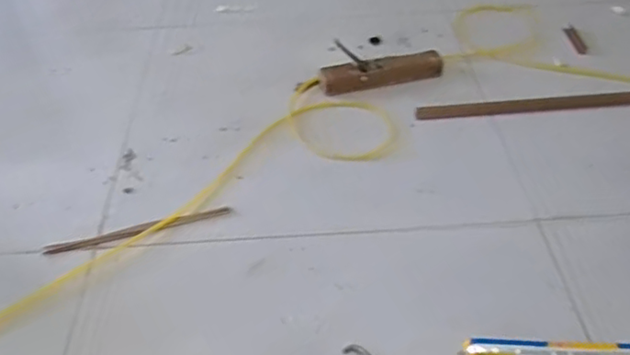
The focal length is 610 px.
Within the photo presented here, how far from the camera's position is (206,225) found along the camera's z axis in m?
1.093

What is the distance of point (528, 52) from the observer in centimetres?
148.6

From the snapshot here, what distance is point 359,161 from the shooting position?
1214mm

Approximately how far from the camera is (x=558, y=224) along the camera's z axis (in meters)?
1.044

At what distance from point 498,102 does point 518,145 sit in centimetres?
11.3

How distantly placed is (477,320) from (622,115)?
1.842 feet

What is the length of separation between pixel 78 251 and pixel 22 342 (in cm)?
18.2

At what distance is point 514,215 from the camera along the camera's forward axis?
43.66 inches

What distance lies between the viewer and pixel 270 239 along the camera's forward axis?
1062 mm

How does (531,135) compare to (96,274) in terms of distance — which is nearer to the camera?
(96,274)

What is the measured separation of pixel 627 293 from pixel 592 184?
0.797 ft

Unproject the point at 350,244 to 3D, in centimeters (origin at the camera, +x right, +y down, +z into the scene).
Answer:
(5.8, 11.0, 101.1)

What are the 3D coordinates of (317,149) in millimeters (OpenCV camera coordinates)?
(5, -56, 1233)

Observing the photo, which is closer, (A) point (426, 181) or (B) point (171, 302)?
(B) point (171, 302)

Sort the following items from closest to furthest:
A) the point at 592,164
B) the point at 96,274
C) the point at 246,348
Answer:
the point at 246,348 < the point at 96,274 < the point at 592,164

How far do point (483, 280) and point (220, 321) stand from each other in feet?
1.346

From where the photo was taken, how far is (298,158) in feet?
3.992

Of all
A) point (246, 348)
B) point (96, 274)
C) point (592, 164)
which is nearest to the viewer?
point (246, 348)

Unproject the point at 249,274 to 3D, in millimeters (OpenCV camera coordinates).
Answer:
(-108, 160, 1009)

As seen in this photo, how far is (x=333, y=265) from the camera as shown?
0.994 metres

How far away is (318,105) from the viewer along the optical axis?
1.302 metres

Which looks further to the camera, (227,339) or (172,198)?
(172,198)

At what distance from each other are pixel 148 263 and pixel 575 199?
77.0 centimetres
